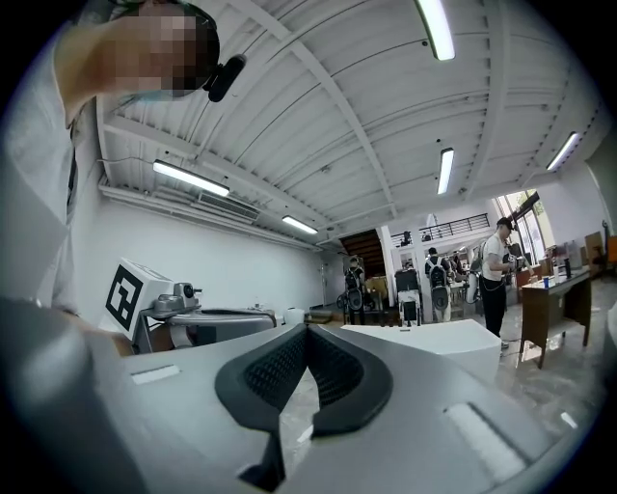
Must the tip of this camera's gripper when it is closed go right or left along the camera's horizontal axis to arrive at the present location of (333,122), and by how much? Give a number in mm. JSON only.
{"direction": "right", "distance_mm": 281}

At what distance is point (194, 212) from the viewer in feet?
7.322

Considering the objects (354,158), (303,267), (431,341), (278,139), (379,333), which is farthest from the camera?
(303,267)

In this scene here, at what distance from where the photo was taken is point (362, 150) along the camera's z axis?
1.741 meters

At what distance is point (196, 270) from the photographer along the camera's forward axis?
7.986 feet

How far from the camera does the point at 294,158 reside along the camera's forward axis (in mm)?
1856

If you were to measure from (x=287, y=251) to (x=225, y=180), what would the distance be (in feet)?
9.130

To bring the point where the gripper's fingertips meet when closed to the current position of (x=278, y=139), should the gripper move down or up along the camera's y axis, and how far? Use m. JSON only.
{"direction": "up", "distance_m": 1.389}

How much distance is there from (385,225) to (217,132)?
156.63 inches

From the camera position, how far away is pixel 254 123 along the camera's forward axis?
1.291 metres

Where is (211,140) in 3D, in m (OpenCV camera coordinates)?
(-1.200, -1.335, 1.365)

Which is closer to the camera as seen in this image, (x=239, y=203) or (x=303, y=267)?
(x=239, y=203)

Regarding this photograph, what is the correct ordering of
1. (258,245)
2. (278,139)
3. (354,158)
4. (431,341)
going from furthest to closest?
(258,245), (354,158), (278,139), (431,341)

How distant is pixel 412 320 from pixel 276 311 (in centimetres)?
324.6

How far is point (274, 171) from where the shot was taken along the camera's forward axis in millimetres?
2057

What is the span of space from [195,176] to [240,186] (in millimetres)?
817

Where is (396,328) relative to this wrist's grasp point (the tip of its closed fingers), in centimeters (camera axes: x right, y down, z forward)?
(91.9, 77.8, 116.8)

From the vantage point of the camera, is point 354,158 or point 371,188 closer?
point 354,158

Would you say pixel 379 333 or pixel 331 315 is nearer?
pixel 379 333

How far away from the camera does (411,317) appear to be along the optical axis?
2.500 metres

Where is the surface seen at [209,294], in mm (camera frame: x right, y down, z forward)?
(-1983, 928, 2535)

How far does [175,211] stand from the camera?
2048 millimetres

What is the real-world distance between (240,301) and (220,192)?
2.315 meters

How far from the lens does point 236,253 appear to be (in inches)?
125.82

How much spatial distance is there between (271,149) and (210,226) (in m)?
2.100

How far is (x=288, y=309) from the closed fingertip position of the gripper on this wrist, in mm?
4233

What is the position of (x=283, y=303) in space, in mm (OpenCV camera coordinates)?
(-701, 1551, 3950)
